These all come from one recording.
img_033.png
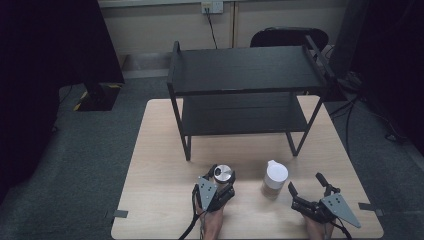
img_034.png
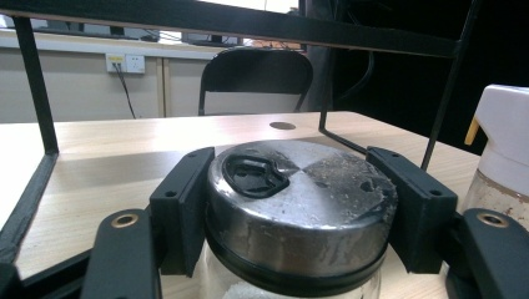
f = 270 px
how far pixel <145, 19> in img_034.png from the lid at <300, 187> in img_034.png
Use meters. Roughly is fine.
0.15 m
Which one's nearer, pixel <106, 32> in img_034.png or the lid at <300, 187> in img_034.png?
The lid at <300, 187> in img_034.png
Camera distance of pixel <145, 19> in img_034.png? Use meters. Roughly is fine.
0.17 m
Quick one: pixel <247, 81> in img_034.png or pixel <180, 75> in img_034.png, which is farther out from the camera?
Pixel <180, 75> in img_034.png
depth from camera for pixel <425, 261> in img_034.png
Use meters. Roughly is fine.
0.07 m
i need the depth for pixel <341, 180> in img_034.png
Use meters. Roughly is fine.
0.08 m
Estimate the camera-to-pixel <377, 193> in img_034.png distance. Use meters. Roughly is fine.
0.08 m
